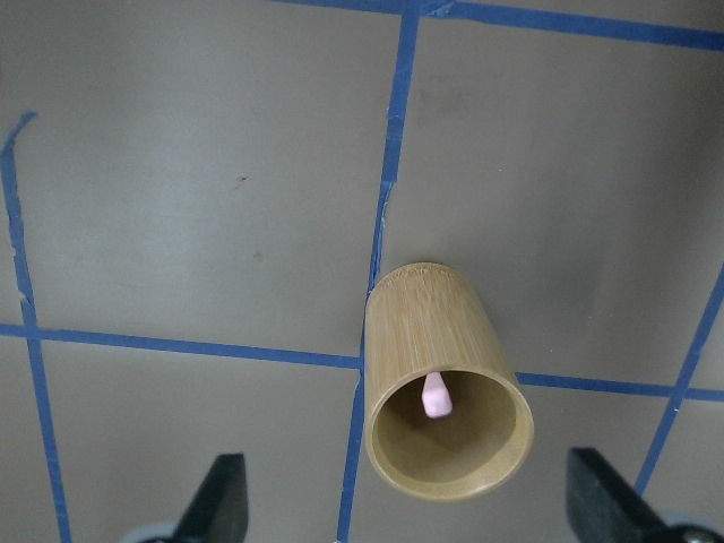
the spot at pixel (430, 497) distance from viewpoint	0.26 m
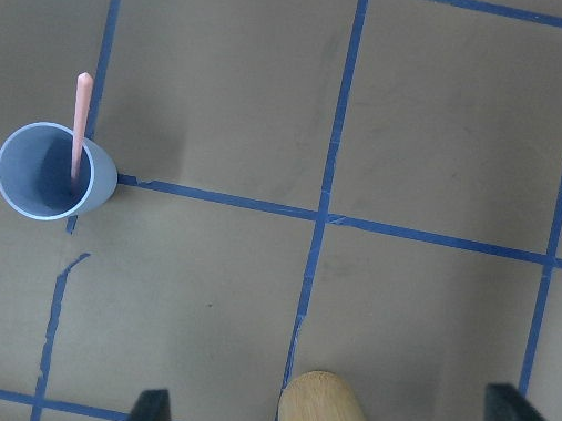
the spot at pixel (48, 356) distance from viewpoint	0.52 m
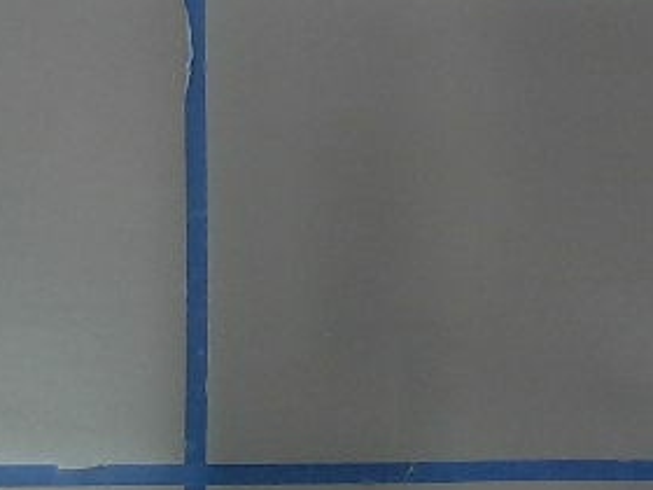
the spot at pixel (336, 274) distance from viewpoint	0.50 m
